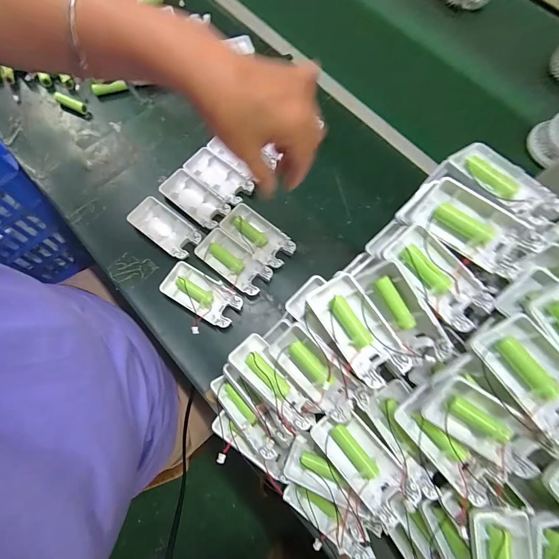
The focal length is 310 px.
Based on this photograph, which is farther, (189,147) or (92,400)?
(189,147)

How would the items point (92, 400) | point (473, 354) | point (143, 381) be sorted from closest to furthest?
1. point (92, 400)
2. point (473, 354)
3. point (143, 381)

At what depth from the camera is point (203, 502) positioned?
90.6cm

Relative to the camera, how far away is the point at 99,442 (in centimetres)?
21.3

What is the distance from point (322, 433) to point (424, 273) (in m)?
0.170

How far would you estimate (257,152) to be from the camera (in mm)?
255

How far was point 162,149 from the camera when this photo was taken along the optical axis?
0.441m

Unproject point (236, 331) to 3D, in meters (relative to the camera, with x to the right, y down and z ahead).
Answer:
(-0.052, 0.062, 0.357)

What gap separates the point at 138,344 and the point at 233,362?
0.572 ft

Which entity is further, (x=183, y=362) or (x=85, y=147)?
(x=85, y=147)

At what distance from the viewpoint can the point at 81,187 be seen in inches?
16.25

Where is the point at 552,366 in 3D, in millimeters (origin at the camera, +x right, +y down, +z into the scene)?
(201, 66, 243)

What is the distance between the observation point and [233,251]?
15.00 inches

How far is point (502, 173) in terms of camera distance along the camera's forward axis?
298 millimetres

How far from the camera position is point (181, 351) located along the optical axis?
0.344 meters

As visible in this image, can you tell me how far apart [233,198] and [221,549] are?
3.335 feet

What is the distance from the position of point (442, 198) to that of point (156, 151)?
1.207ft

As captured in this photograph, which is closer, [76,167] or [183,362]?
[183,362]

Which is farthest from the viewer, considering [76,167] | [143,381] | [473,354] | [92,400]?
[76,167]

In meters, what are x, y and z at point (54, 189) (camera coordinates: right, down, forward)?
(-0.308, -0.122, 0.408)

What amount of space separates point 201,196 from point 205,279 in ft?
0.397

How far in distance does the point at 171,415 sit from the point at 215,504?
73.7cm

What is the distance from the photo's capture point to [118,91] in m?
0.475
